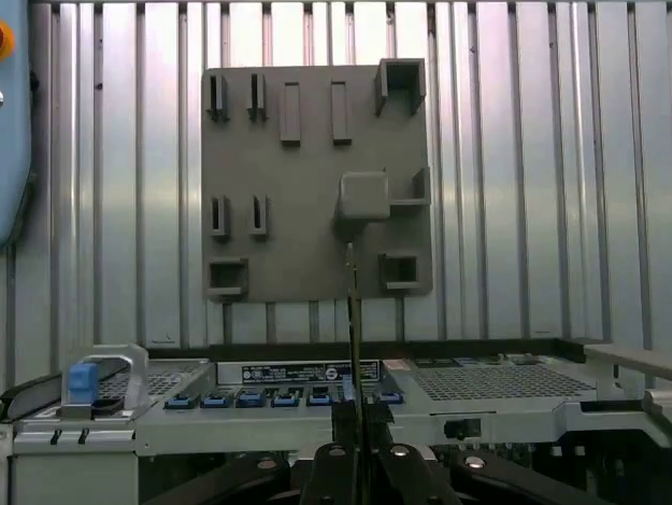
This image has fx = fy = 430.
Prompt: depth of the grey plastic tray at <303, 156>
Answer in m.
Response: 0.392 meters

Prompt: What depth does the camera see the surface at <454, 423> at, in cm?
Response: 22.4 centimeters

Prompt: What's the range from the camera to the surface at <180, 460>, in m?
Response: 0.285 meters

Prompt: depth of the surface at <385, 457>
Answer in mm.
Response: 110 millimeters

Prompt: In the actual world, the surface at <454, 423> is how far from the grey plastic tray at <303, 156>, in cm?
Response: 26.2 centimeters

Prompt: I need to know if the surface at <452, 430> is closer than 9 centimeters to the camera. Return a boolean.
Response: False

